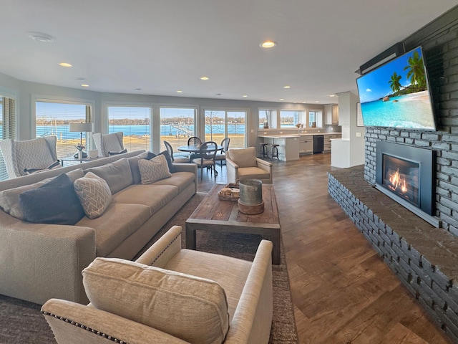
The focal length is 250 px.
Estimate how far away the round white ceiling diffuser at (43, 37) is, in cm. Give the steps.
Opposite edges: (29, 35), (54, 39)
Actual size ≈ 26.7 cm
Size in the image = sqrt((54 - 29)^2 + (39 - 35)^2) = 25 px
Depth = focal length * actual size / size in the image = 250 * 26.7 / 25 = 267.0 cm
